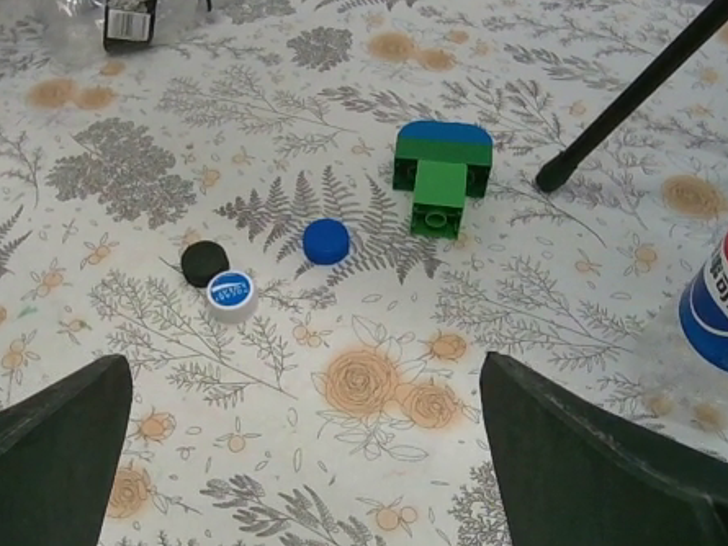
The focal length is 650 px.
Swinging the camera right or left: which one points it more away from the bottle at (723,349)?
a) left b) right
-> a
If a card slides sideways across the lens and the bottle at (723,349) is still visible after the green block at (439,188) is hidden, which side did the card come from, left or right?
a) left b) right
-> a
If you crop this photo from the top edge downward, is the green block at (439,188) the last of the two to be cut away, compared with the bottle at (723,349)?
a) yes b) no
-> b
